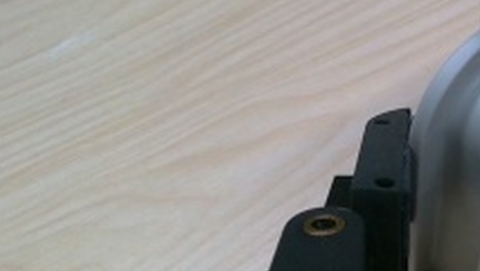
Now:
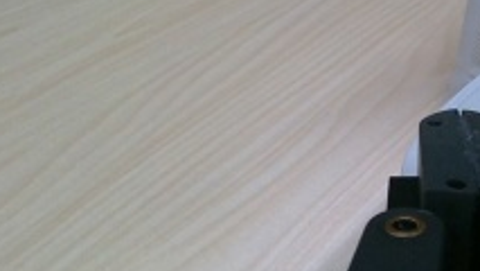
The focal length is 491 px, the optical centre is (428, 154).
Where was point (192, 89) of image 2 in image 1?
out of view
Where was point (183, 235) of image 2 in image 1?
[355, 56]
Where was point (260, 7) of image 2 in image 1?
out of view
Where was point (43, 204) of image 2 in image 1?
[215, 9]
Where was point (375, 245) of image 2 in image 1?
on the gripper
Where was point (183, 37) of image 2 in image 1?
out of view
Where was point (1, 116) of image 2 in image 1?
out of view
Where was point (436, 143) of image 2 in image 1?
on the gripper
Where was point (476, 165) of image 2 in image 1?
on the gripper
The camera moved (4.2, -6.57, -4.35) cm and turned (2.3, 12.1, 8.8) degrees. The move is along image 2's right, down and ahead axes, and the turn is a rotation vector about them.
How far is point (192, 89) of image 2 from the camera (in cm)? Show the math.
Match in image 1: out of view, so can't triangulate
Depth by eye ≈ 30.5 cm
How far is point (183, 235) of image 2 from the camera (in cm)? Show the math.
Match in image 1: (355, 56)
Lens distortion: small
With the camera's turn undone = (355, 56) rotated by (-2.3, -12.1, -8.8) degrees = (231, 92)
Shift in y = 92 - 235 = -143 px
Pixels from centre = 92 - 154 = -62 px
Depth = (focal length × move down - pixels from centre × move ahead) / shift = (491 × (-6.57) - (-62) × (-4.35)) / (-143) = (-3225.87 - 269.7) / (-143) = -3495.57 / (-143) = 24.4 cm
